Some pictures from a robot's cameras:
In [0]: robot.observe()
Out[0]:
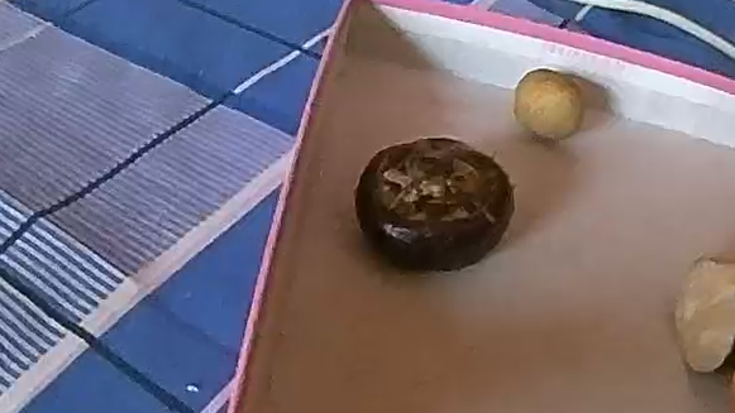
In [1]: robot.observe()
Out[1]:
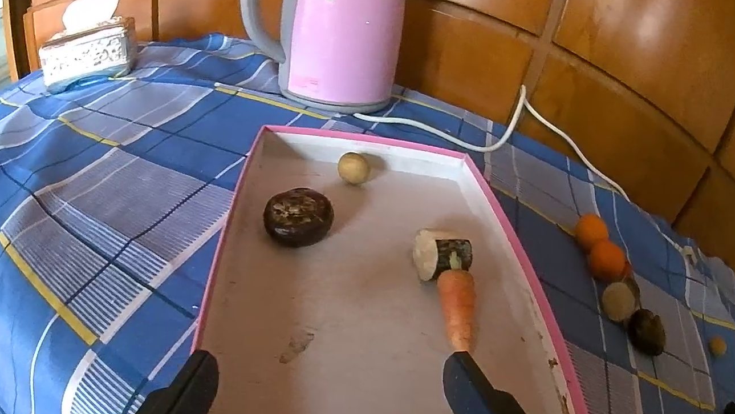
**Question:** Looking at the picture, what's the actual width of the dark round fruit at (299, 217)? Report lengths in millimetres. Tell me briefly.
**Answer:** 45mm wide.

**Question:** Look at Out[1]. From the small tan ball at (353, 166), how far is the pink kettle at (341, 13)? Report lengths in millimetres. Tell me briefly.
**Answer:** Close to 191mm.

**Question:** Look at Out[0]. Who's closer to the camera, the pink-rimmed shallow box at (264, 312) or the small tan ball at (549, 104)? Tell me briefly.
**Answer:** The pink-rimmed shallow box.

